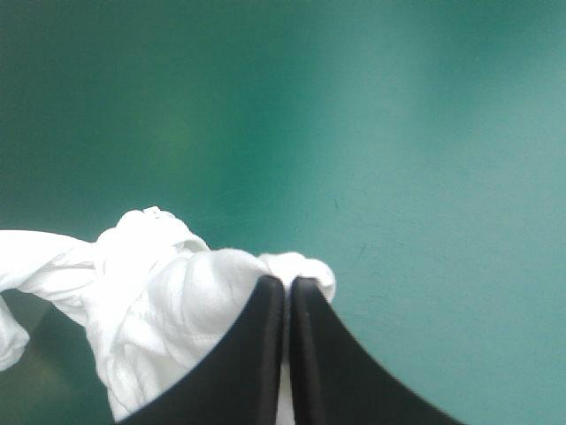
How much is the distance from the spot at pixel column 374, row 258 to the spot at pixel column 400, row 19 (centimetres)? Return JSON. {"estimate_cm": 30.3}
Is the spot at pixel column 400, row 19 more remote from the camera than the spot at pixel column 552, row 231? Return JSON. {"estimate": true}
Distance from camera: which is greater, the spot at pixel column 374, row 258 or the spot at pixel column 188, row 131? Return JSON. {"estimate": "spot at pixel column 188, row 131"}
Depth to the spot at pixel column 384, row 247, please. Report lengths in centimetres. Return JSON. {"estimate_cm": 41.2}
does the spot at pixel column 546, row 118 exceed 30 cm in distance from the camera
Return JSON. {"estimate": true}
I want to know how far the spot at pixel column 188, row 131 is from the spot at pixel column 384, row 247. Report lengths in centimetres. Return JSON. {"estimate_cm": 25.3}
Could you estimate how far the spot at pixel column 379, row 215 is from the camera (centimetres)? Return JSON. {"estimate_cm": 42.6}
